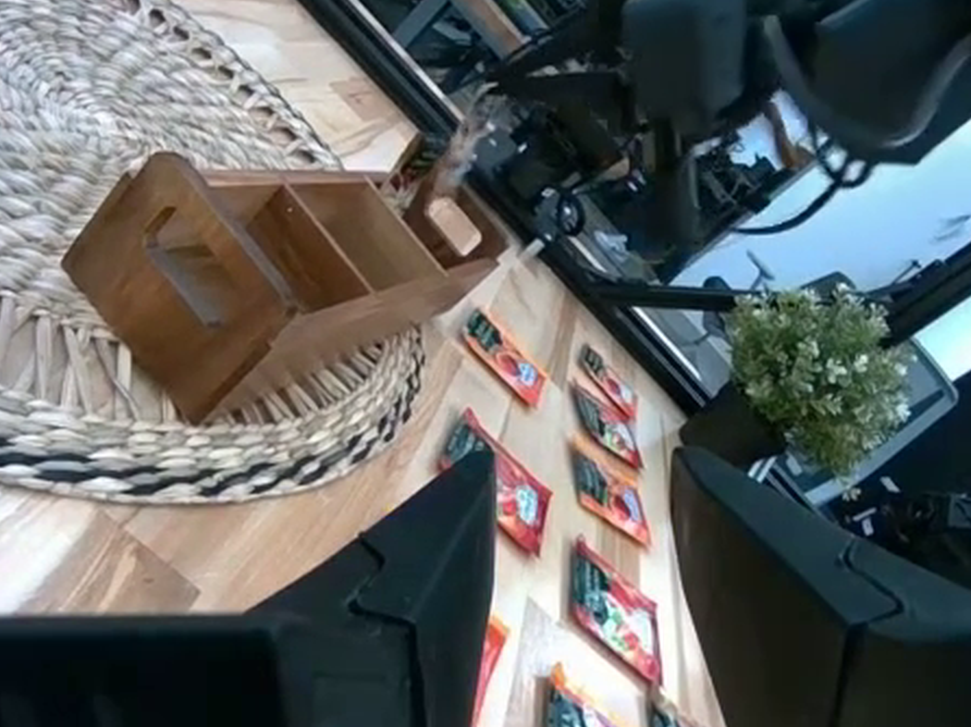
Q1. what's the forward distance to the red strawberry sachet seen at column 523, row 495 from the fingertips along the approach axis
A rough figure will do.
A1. Around 10 in.

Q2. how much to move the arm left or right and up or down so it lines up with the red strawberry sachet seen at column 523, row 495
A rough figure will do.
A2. Left: 0 in, down: 6 in.

